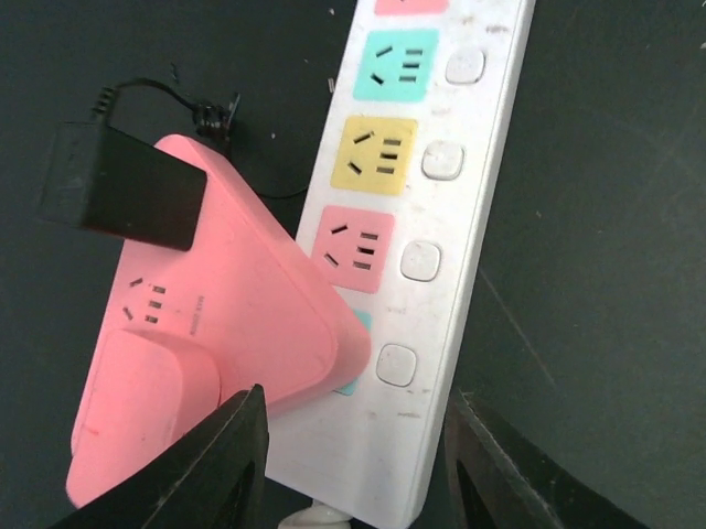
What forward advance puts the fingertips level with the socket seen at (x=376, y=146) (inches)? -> 4.7 inches
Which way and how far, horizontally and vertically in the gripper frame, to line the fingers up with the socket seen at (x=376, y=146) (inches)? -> right by 0.3 inches, then up by 1.5 inches
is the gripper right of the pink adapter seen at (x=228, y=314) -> yes
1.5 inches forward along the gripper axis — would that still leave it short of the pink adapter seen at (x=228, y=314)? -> yes
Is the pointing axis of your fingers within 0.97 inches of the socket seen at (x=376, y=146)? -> no
